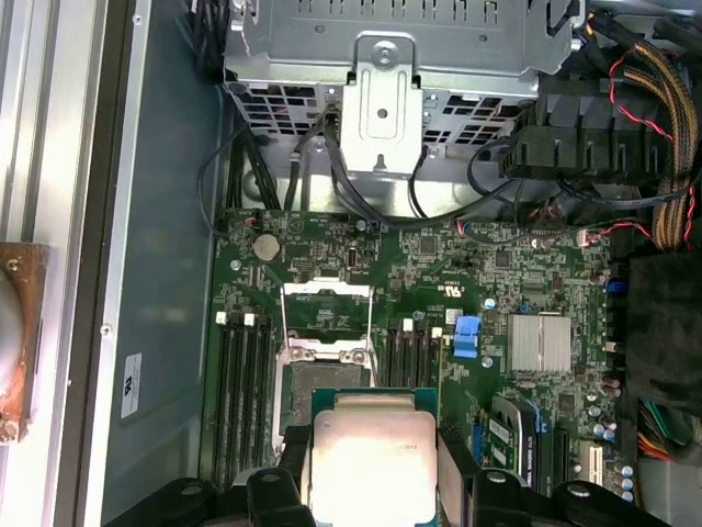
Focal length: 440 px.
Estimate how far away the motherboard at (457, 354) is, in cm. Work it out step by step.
Real size ≈ 30.0 cm
Opposite edges: (208, 347), (605, 359)
Size in the image = sqrt((605 - 208)^2 + (359 - 347)^2) = 397 px
Depth = focal length * real size / size in the image = 440 * 30.0 / 397 = 33.2 cm
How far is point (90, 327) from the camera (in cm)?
18.0
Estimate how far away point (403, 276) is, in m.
0.332
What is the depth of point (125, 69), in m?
0.189
